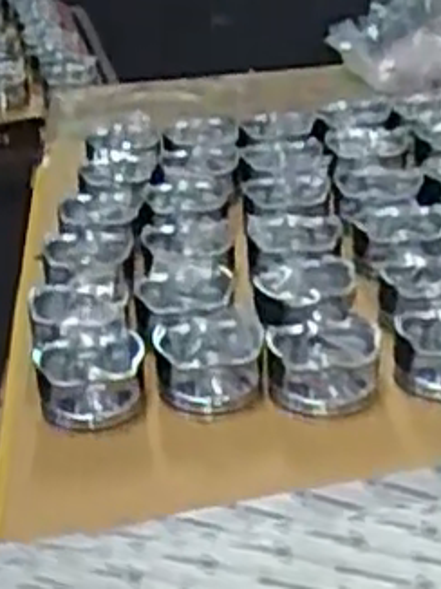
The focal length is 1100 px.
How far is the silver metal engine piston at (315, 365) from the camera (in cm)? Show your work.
Endpoints: (267, 364), (379, 364)
Real size ≈ 8.5 cm
Size in pixels = 379 − 267 = 112 px
Depth = focal length × real size / size in pixels = 1100 × 8.5 / 112 = 83.5 cm
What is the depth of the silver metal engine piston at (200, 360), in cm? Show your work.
Endpoints: (152, 345), (263, 345)
Real size ≈ 8.6 cm
Size in pixels = 263 − 152 = 111 px
Depth = focal length × real size / size in pixels = 1100 × 8.6 / 111 = 85.2 cm
